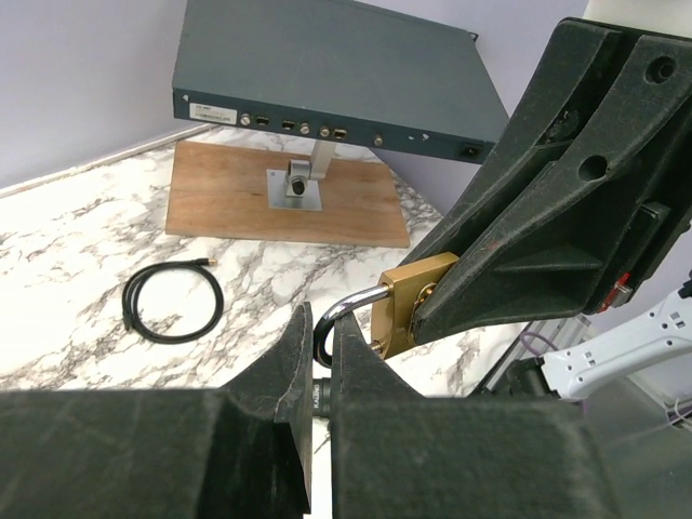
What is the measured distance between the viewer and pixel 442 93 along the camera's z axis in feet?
1.91

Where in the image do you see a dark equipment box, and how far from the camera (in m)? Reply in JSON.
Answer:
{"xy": [324, 77], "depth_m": 0.523}

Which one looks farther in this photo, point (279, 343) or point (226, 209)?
point (226, 209)

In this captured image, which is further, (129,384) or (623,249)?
(129,384)

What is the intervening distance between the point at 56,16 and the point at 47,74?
8.0 cm

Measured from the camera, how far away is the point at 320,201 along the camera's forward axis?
817mm

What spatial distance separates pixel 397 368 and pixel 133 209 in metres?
0.51

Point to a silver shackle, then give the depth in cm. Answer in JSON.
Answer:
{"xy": [348, 308], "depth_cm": 13.7}

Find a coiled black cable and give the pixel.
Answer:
(173, 305)

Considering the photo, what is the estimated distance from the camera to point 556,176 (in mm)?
141

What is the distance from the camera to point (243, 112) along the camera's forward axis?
473mm

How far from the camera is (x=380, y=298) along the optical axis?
0.473 ft

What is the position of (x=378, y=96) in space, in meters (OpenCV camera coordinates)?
(0.038, -0.212, 0.533)

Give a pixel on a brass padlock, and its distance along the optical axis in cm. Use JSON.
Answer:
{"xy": [416, 303], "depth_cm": 14.8}

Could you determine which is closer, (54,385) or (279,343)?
(279,343)

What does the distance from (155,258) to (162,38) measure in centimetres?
34.9

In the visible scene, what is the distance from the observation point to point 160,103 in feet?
2.46

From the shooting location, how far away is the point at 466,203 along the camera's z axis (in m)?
0.16

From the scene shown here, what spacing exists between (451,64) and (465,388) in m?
0.51

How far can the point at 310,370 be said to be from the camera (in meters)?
0.09

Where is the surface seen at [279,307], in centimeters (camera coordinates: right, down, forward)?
(-11.1, 6.9, 67.9)

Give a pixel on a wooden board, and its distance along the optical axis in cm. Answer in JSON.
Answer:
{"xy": [243, 197], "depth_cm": 77.1}
